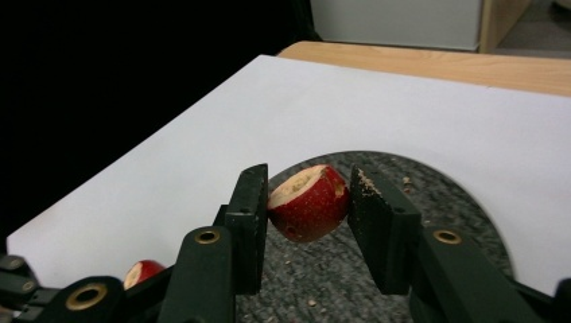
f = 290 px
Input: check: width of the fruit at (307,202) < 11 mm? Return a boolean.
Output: False
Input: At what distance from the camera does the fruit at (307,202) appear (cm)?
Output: 9.1 cm
